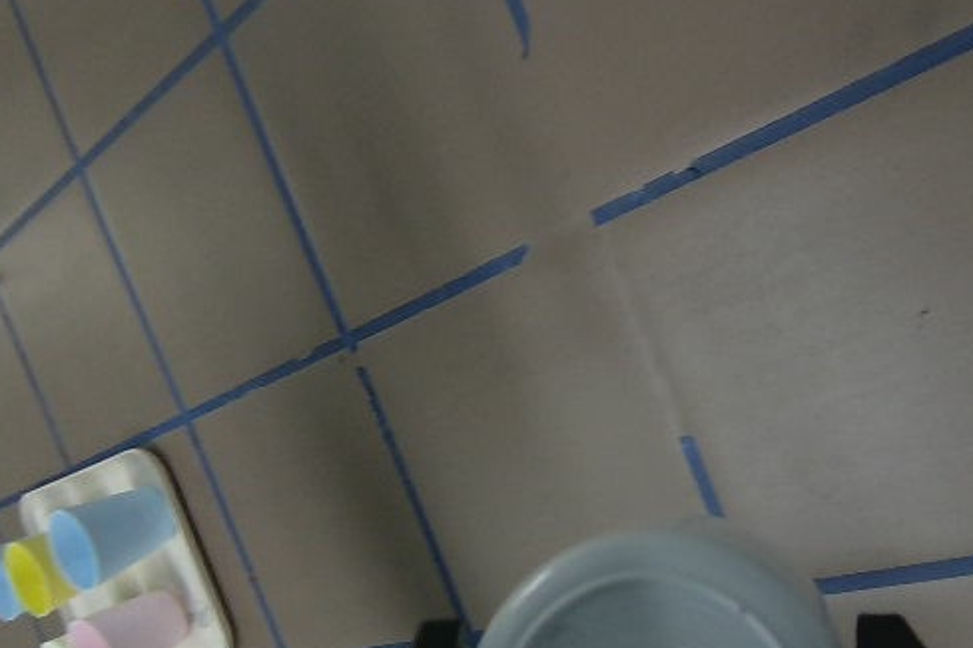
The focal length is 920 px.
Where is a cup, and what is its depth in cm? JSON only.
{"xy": [100, 537], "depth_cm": 81.3}
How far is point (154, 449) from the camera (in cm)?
86.0
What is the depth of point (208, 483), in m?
0.824
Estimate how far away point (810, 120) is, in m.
0.450
